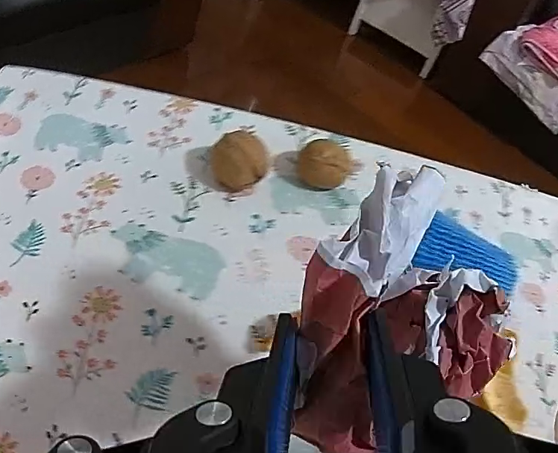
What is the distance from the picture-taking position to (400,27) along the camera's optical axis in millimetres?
1624

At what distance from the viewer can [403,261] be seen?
0.129 metres

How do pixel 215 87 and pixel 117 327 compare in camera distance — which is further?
pixel 215 87

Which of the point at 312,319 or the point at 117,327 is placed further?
the point at 117,327

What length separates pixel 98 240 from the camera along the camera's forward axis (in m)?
0.243

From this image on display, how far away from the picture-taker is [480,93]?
4.839ft

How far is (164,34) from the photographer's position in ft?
3.888

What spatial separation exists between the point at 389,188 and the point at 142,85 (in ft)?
3.884

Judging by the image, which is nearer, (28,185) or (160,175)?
(28,185)

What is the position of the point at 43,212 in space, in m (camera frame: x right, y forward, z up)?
(-0.138, 0.244, 0.007)

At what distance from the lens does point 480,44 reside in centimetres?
139.2

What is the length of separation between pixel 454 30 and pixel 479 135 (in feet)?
1.265

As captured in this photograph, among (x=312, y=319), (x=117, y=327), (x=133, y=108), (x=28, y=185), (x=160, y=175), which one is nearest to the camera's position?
(x=312, y=319)

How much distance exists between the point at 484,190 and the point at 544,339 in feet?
0.454

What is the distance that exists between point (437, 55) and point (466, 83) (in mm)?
174

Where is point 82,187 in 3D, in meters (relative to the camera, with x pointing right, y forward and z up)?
(-0.121, 0.264, 0.023)

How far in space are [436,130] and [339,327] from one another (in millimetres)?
1447

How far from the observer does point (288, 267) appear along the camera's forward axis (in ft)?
0.877

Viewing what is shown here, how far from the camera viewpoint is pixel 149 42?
1.171 meters

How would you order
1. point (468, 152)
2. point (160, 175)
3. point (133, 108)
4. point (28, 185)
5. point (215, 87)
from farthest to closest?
point (468, 152) > point (215, 87) > point (133, 108) > point (160, 175) > point (28, 185)

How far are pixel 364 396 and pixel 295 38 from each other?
1.681 meters

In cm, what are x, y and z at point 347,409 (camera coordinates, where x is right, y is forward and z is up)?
(1.7, 11.2, -4.7)

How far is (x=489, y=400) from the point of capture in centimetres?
22.0
